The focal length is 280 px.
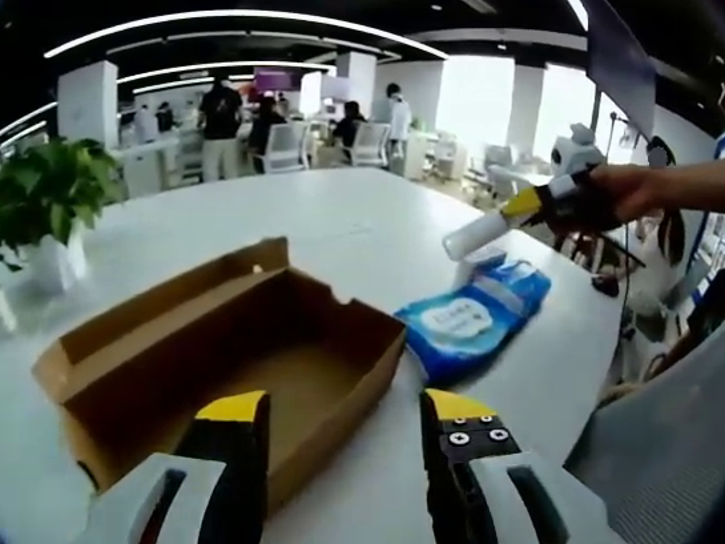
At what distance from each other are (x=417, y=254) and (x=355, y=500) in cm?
45.6

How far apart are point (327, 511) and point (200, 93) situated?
6.926 metres

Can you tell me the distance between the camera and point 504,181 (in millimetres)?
3282

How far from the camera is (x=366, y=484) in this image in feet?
0.638

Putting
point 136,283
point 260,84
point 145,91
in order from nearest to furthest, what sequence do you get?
1. point 136,283
2. point 260,84
3. point 145,91

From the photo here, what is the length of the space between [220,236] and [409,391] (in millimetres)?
491

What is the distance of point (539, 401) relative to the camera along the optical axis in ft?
0.894

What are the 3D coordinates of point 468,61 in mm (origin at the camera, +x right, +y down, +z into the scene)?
(2227, -4232, 4238)

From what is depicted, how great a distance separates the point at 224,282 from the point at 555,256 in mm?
786

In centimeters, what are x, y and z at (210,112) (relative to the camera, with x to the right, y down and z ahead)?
(-141.3, -151.8, 207.0)

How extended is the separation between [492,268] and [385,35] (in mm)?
5505

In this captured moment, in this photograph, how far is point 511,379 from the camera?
0.998 ft

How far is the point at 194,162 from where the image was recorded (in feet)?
8.158

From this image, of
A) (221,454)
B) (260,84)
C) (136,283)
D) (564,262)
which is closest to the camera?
(221,454)

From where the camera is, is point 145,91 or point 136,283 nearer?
point 136,283

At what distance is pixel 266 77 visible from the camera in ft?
8.425

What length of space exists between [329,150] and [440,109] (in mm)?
3097

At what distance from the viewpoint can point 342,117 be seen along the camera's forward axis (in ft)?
11.494

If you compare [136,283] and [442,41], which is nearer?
[136,283]

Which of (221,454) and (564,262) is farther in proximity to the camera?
(564,262)

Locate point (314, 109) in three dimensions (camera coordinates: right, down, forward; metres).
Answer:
(-0.733, -2.584, 3.912)

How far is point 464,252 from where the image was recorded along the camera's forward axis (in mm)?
311

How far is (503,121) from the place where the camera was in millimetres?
4216
